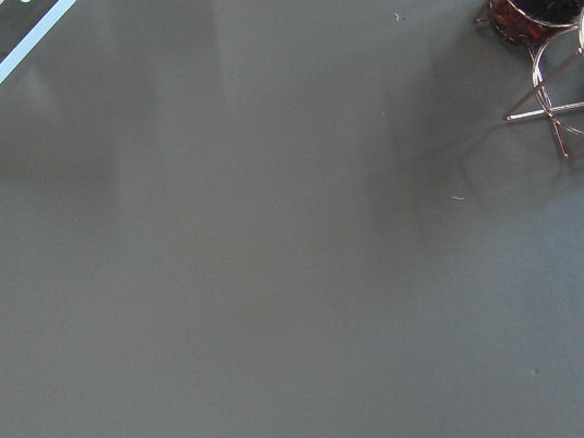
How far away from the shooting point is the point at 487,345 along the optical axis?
0.382 metres

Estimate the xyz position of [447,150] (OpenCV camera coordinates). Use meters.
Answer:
(0.124, -0.055, 0.408)

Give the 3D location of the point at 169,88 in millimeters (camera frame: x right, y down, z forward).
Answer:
(-100, -107, 411)

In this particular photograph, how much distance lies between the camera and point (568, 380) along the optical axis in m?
0.379

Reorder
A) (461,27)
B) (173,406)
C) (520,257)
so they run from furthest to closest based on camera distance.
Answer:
(461,27), (520,257), (173,406)

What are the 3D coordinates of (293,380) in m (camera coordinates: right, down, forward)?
(0.001, 0.119, 0.373)

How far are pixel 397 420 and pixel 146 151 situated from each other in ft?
0.913

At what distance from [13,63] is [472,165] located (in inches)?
15.06

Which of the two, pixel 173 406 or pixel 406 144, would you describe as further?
pixel 406 144

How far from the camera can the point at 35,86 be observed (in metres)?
0.409

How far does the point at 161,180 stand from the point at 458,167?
23.5 centimetres

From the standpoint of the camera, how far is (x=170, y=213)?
39.3 centimetres

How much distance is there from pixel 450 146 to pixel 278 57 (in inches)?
6.23

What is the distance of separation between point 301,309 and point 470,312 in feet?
0.417

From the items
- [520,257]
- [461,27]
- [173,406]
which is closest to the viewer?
[173,406]

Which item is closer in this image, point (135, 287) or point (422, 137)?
point (135, 287)

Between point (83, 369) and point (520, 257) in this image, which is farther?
point (520, 257)

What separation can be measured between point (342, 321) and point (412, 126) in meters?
0.165

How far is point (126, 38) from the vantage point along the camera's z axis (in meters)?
0.418

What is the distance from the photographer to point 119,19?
0.422 m

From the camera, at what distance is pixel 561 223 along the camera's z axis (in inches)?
15.77

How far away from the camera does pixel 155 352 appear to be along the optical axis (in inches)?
14.70

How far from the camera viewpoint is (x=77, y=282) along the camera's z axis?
38.1 centimetres
